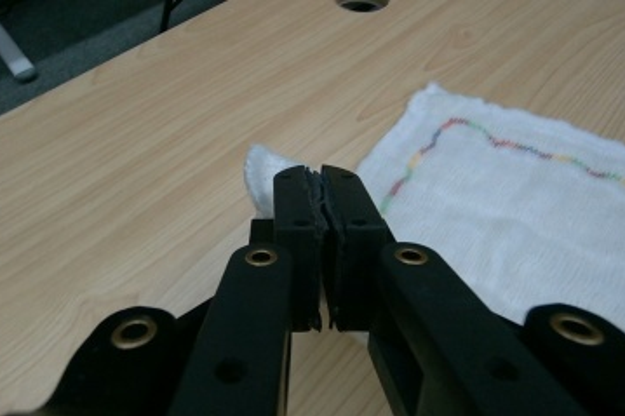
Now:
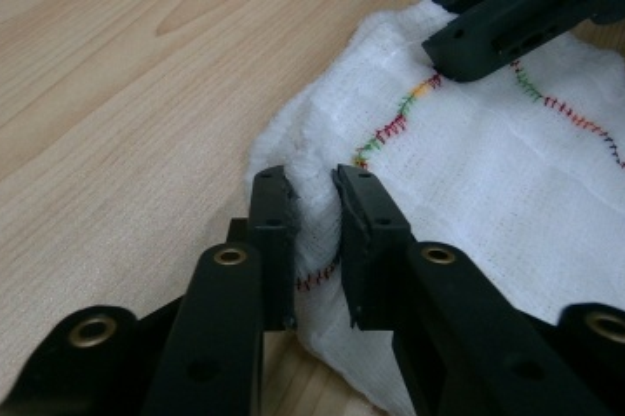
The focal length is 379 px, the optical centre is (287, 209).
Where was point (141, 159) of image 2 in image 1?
hidden
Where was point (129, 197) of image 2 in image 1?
hidden
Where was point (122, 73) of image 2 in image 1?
[341, 139]
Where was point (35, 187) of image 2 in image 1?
hidden
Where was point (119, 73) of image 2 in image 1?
[339, 139]
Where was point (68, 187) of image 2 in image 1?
hidden
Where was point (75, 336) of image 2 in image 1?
on the gripper
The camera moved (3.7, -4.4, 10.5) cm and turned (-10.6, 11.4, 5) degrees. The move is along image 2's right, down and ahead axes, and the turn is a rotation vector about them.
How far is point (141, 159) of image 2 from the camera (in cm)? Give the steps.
Match in image 1: hidden, so can't triangulate
Depth by eye ≈ 11.5 cm
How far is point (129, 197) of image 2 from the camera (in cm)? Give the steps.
Match in image 1: hidden, so can't triangulate
Depth by eye ≈ 11.0 cm
